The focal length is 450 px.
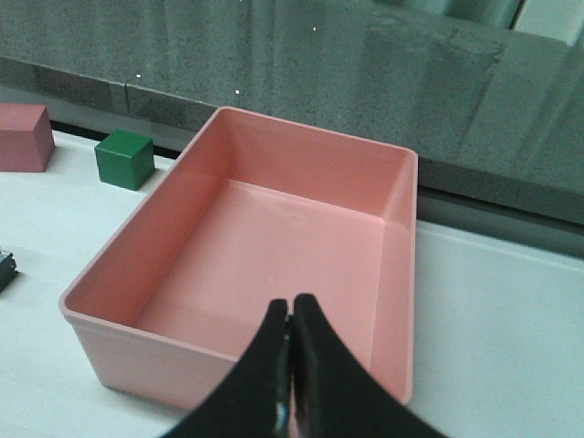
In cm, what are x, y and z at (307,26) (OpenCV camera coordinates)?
(2.0, -32.3, 79.4)

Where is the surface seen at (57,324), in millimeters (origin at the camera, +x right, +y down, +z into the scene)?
(-209, 100, 394)

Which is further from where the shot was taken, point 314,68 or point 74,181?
point 314,68

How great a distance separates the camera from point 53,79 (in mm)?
572

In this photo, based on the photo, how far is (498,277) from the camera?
0.51 m

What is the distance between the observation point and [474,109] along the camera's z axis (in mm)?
617

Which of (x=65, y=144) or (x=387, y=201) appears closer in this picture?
(x=387, y=201)

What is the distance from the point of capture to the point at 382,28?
83.4 centimetres

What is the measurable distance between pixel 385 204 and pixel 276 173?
0.460 ft

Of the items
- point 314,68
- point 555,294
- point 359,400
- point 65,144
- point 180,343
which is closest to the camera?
point 359,400

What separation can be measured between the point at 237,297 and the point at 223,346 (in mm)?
56

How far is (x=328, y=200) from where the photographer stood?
0.56m

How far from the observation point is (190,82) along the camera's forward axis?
1.889ft

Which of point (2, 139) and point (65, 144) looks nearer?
point (2, 139)

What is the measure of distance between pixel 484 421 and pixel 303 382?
35.9 cm

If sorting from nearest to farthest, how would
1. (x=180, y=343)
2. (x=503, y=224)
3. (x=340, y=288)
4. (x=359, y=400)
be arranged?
(x=359, y=400)
(x=180, y=343)
(x=340, y=288)
(x=503, y=224)

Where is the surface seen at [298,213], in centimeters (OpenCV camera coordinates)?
(0.4, 0.4, 54.6)

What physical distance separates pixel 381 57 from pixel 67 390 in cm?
62.6

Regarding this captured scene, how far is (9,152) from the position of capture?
53.4 centimetres

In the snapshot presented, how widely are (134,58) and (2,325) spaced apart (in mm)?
381

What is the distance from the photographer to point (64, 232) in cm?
48.2

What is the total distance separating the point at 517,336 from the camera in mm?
448

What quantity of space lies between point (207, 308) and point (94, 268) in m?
0.12
